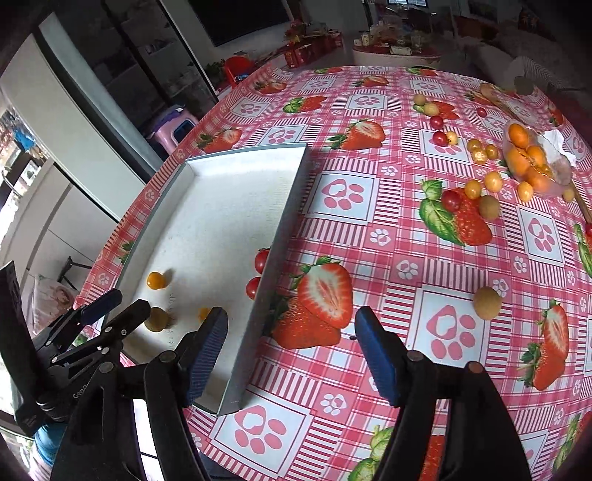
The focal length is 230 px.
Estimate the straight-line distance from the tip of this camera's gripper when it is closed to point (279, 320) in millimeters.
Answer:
67

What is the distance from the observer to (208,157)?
30.8cm

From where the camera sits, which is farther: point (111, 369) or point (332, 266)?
point (332, 266)

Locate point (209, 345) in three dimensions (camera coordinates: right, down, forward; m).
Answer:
(-0.036, 0.041, 0.091)

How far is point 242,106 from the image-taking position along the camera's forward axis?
0.429 metres

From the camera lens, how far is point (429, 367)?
0.210 feet

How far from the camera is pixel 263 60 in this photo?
6.090ft

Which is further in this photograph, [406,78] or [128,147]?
[128,147]

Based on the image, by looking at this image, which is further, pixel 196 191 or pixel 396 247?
pixel 196 191

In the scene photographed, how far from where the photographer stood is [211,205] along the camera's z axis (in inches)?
11.39

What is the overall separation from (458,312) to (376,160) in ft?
0.646

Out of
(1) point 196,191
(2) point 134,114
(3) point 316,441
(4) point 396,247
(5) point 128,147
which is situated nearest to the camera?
(3) point 316,441

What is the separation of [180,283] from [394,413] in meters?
0.247

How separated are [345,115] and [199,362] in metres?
0.387

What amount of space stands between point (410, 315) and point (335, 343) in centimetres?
6.5

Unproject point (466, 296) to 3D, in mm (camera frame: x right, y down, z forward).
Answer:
(148, 37, 148)

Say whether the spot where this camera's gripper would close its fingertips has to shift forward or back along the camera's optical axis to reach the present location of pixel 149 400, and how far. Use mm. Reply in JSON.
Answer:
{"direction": "back", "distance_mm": 80}

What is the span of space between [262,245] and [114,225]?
133.5 cm

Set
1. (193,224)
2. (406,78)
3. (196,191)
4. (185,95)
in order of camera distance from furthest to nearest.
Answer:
1. (185,95)
2. (406,78)
3. (196,191)
4. (193,224)

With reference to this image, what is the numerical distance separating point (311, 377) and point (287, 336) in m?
0.041

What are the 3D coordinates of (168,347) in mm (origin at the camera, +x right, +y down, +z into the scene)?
(-130, 101, 202)

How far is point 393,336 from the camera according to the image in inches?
3.39

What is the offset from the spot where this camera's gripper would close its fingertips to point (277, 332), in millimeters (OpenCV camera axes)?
(-12, 31, 58)

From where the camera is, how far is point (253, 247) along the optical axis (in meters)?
0.233

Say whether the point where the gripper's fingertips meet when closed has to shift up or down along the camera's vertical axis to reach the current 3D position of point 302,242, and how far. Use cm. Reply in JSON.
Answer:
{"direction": "up", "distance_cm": 4.7}

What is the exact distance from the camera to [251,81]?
0.441 meters

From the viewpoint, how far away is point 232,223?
259mm
